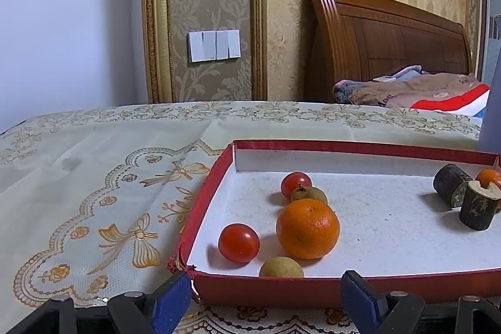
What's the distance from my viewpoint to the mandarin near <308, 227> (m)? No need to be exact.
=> 0.22 m
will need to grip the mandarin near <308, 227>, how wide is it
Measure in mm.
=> 44 mm
